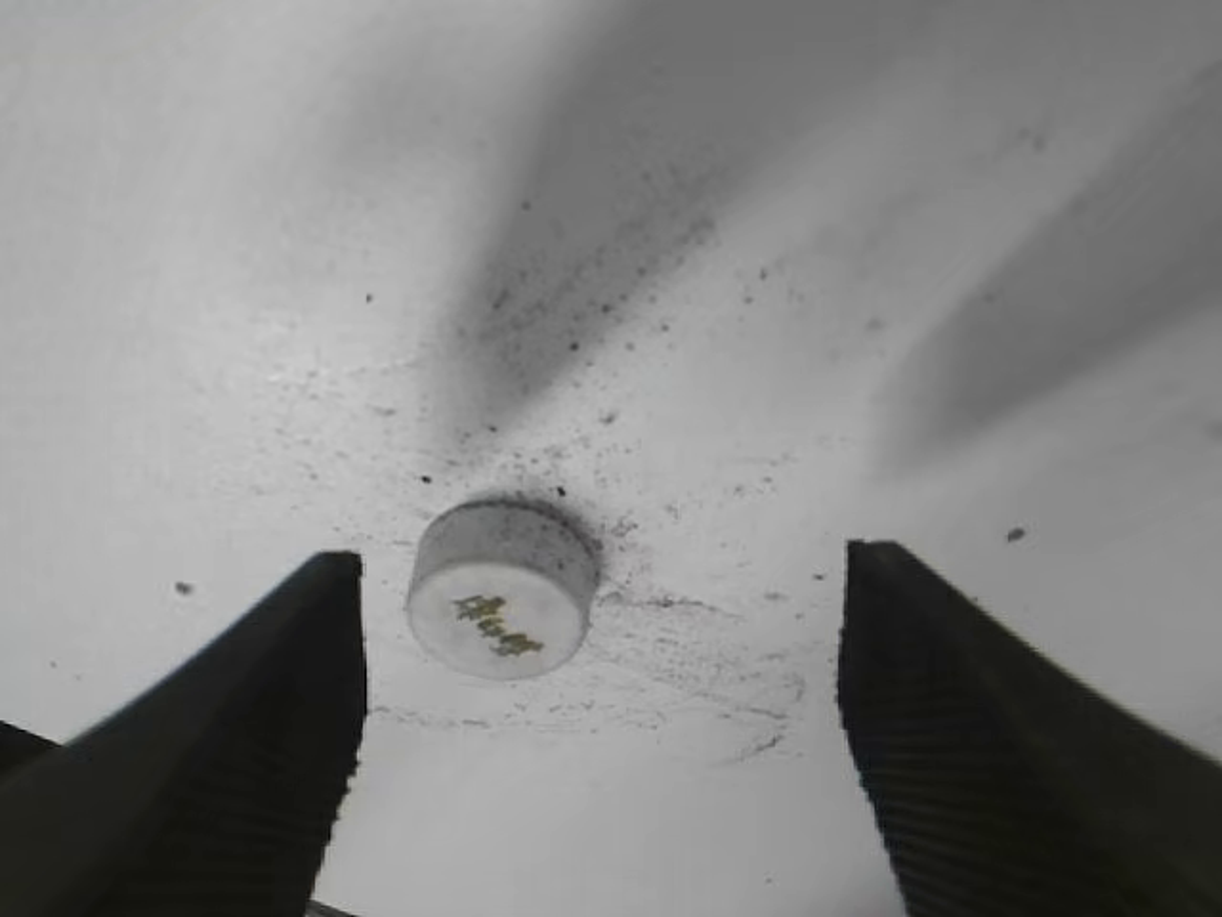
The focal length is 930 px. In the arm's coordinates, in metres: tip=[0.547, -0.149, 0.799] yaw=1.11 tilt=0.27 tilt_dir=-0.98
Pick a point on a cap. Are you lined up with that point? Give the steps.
Cap: at (501, 587)
Spot straight below the gripper: (626, 489)
Offset right in the image ≈ -0.017 m
Offset up in the image ≈ -0.011 m
Image right, in the arm's axes = (cos(yaw), sin(yaw)) = (cos(1.11), sin(1.11)) = (0.445, 0.896)
Image up, in the arm's axes = (-sin(yaw), cos(yaw)) = (-0.896, 0.445)
Move = offset right × image right + offset up × image up = -0.017 × (0.445, 0.896) + (-0.011) × (-0.896, 0.445) = (0.002, -0.020) m
Goal = tip + move = (0.547, -0.149) + (0.002, -0.020) = (0.549, -0.169) m
Distance to move = √(0.002² + (-0.020)²) = 0.02010 m
Lined up (within 0.02 m)? 0.02010 ≥ 0.02, so no
